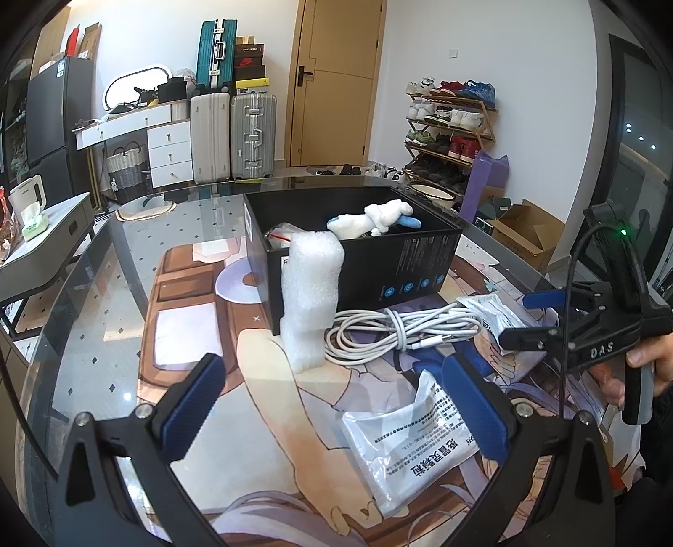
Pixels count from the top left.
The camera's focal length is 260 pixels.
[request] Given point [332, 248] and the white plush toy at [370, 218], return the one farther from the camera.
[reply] The white plush toy at [370, 218].
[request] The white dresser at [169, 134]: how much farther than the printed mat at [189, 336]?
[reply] Approximately 1190mm.
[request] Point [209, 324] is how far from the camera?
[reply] Approximately 191mm.
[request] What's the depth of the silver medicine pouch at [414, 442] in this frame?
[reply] Approximately 126mm.
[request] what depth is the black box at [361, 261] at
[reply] Approximately 183mm.
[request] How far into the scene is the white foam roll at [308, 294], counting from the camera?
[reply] Approximately 129mm.
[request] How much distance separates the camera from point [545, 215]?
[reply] Approximately 1092mm.
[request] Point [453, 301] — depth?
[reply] Approximately 249mm.
